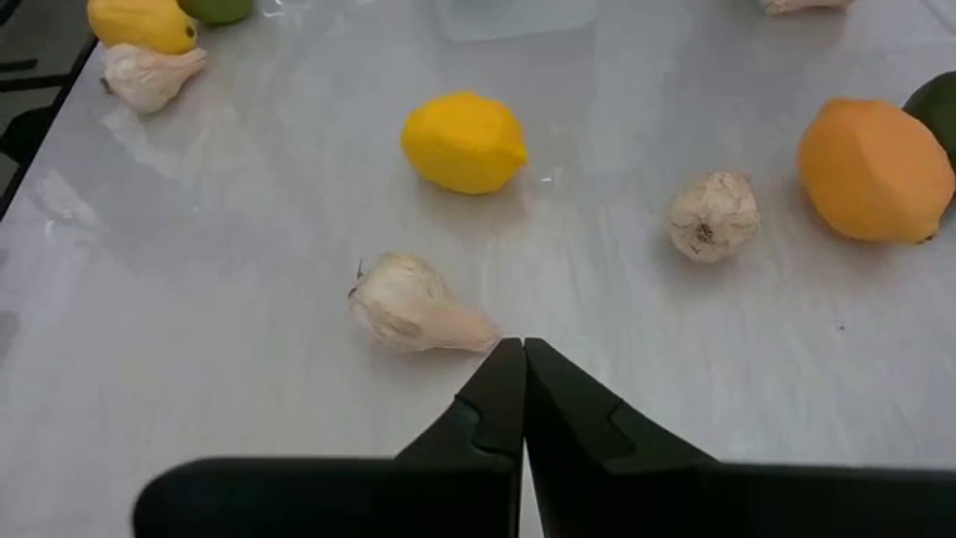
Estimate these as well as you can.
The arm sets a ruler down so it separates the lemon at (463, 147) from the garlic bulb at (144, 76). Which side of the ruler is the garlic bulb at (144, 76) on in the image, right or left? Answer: left
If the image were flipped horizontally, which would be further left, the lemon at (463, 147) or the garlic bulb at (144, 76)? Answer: the lemon
